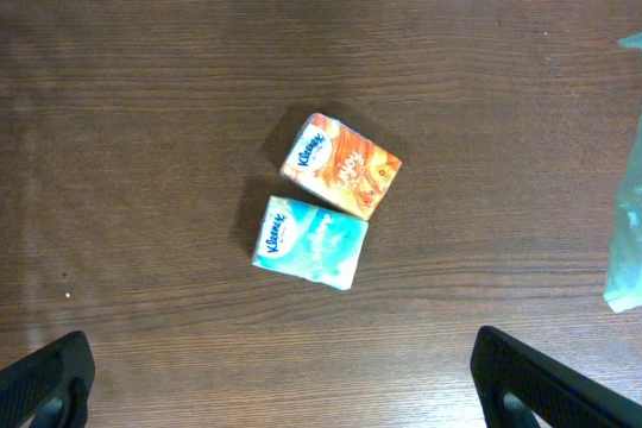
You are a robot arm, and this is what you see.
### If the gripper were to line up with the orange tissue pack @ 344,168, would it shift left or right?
Right, no doubt.

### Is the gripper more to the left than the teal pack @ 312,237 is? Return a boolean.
true

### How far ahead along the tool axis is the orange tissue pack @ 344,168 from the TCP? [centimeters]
Looks like 19.7 cm.

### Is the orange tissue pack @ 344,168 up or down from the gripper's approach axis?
Move down.

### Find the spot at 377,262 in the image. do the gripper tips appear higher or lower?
The gripper tips are lower in the image.

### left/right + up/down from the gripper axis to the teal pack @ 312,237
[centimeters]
Go 1.9 cm right and 6.2 cm down.

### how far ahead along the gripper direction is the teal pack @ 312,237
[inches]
6.6 in forward.

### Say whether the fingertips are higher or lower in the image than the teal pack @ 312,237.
The fingertips are lower in the image.

